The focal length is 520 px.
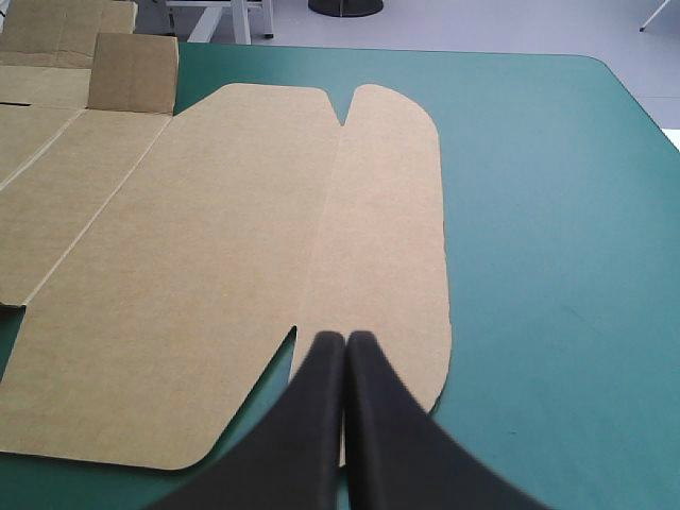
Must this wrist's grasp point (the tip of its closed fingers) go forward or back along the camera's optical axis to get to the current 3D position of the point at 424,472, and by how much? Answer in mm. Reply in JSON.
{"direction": "back", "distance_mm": 55}

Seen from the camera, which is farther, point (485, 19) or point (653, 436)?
point (485, 19)

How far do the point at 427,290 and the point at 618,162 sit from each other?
279mm

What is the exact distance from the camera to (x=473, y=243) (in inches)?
16.08

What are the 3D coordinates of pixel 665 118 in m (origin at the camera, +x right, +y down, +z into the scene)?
(1.384, -0.474, 2.244)

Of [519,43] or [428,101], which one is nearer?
[428,101]

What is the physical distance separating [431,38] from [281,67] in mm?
2459

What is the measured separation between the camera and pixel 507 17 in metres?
3.184

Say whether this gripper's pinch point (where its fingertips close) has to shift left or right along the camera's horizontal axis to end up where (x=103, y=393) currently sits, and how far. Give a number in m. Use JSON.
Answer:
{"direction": "left", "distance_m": 0.131}

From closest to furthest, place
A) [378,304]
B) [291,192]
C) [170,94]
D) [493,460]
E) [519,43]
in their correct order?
[493,460], [378,304], [291,192], [170,94], [519,43]

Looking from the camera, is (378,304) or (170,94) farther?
(170,94)

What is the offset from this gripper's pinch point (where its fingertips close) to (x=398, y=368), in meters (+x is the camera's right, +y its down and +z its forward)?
(0.035, 0.050, 0.192)

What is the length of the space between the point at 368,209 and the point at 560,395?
7.81 inches

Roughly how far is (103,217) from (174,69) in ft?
0.665

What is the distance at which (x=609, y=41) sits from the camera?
2921 mm

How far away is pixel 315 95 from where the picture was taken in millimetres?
596

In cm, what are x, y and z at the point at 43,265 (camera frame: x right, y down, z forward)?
(-20.4, 2.4, 36.6)

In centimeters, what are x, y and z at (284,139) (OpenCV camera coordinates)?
(-5.3, -8.9, 51.4)

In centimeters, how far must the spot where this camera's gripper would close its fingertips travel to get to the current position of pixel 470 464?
5.4

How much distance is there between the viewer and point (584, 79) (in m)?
0.667

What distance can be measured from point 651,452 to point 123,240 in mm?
360

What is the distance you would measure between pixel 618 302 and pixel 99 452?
337 mm

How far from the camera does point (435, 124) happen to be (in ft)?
1.827

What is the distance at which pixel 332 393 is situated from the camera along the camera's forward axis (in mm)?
90

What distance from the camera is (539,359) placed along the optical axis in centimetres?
32.7

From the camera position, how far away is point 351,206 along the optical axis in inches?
17.07

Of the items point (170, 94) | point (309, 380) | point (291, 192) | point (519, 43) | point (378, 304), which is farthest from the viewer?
point (519, 43)
